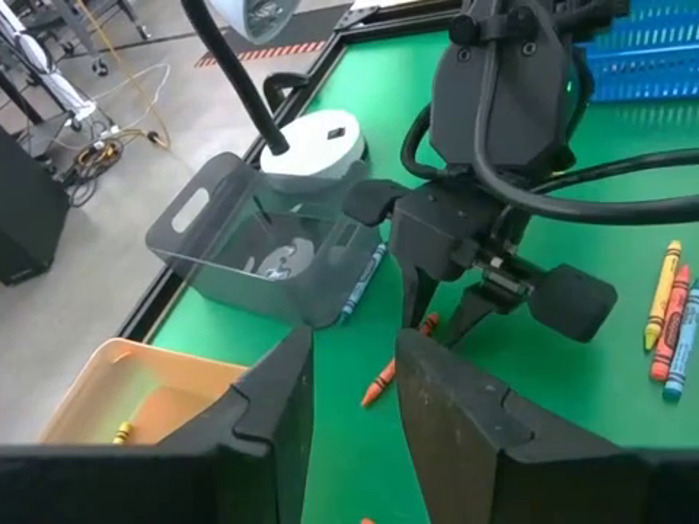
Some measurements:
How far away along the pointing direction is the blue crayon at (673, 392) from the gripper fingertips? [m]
0.141 meters

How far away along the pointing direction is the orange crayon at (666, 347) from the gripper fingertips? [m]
0.165 meters

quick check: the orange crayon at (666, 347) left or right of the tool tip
right

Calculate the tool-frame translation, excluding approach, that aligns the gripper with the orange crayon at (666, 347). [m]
right 0.213 meters, down 0.094 meters

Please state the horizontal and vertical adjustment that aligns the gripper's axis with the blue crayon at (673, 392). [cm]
right 20.5 centimeters, down 11.1 centimeters

